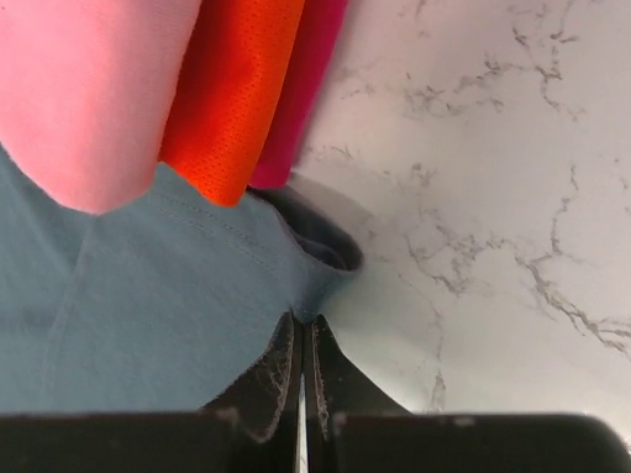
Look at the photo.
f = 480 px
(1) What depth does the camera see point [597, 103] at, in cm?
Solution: 10.7
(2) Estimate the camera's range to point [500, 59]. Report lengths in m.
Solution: 0.115
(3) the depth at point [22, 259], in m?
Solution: 0.240
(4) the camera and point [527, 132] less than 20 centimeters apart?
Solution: Yes
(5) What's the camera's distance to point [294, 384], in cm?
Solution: 9.1
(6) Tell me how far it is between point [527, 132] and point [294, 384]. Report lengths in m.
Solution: 0.079
